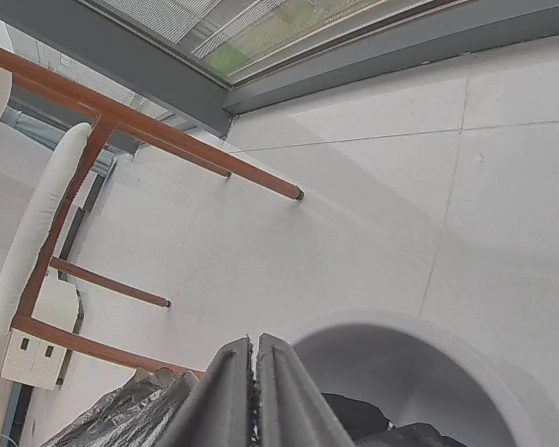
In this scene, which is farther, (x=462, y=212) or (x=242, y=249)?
(x=242, y=249)

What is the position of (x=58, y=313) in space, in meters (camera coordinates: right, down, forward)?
(-1.251, 0.556, 1.710)

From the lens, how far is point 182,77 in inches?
35.38

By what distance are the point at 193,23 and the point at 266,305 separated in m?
0.683

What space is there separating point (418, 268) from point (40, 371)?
84.61 inches

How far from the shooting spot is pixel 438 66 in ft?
1.617

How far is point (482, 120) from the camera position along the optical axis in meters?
0.412

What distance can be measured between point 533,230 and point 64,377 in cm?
230.3

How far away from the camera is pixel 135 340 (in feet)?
3.465

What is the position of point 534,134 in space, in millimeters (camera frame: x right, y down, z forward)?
(315, -97, 350)

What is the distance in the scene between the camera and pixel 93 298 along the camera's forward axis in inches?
65.50

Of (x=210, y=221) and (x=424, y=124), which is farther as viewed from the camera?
(x=210, y=221)

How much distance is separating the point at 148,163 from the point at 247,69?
3.336ft

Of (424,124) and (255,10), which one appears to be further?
(255,10)

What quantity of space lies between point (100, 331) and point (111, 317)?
161 mm

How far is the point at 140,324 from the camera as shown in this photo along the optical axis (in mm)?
1061

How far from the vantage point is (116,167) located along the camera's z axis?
2.487m

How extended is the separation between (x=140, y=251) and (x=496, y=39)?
51.98 inches

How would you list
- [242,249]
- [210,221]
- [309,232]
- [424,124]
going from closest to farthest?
[424,124] → [309,232] → [242,249] → [210,221]

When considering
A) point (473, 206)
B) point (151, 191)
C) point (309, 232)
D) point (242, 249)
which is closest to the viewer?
point (473, 206)

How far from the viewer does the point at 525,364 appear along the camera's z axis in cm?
29.9

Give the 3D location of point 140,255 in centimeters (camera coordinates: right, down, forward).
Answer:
(-55.0, 13.6, 129.0)

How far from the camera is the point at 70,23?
697 mm
